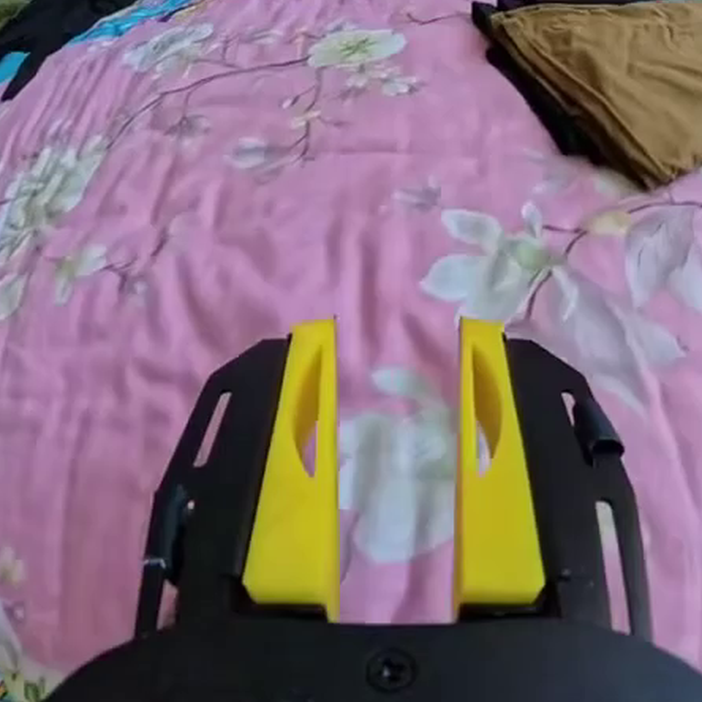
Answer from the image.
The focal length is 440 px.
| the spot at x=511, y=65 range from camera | 12.8 inches |
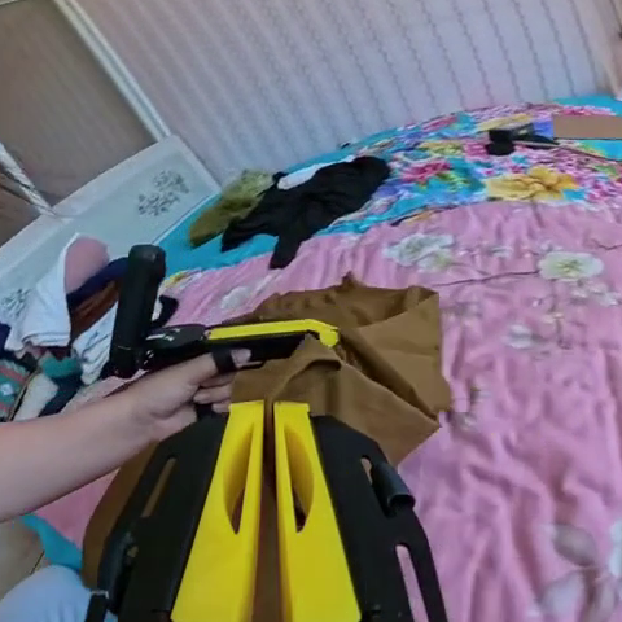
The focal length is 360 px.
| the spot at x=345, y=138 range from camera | 68.9 inches |
